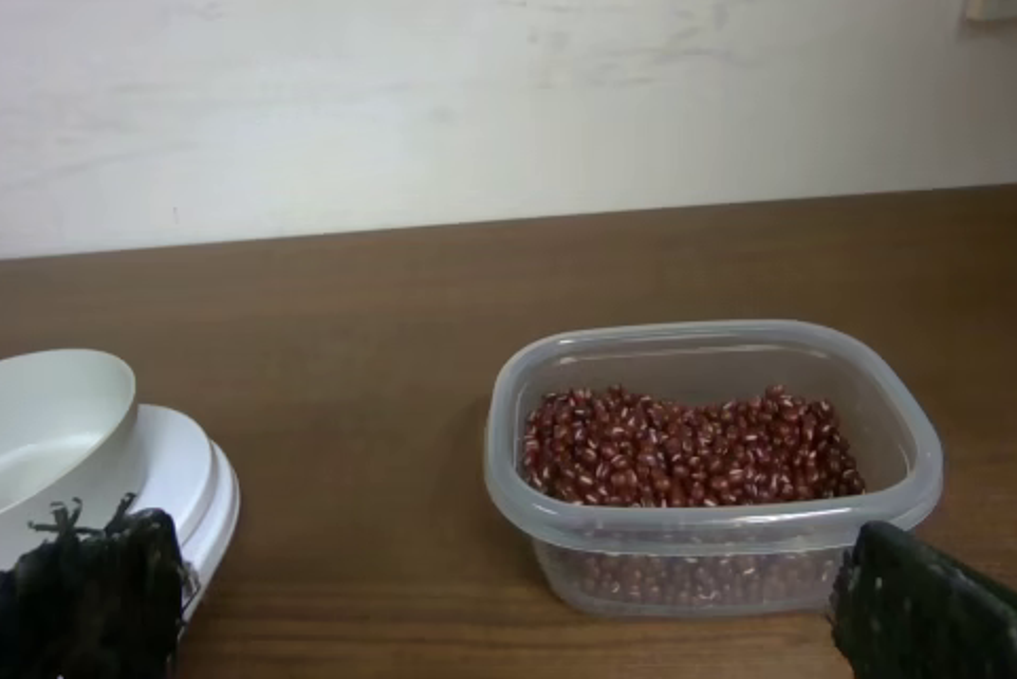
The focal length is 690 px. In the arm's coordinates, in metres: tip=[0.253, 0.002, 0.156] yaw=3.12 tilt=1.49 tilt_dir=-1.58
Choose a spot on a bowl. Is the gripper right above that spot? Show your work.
Bowl: pixel (711, 561)
Where the gripper would land: below the picture
Gap right in the picture: about 0.052 m
Gap up in the picture: about 0.096 m
Picture right, in the arm's axes = (cos(yaw), sin(yaw)) = (cos(3.12), sin(3.12)) = (-1.000, 0.022)
Picture up, in the arm's axes = (-sin(yaw), cos(yaw)) = (-0.022, -1.000)
Move = gap right * picture right + gap up * picture up = 0.052 * (-1.000, 0.022) + 0.096 * (-0.022, -1.000) = (-0.054, -0.095) m
Goal = tip + move = (0.253, 0.002) + (-0.054, -0.095) = (0.199, -0.093) m
Length of the move = sqrt((-0.054)^2 + (-0.095)^2) = 0.109 m
Lined up (within 0.02 m)? 0.109 >= 0.02, so no
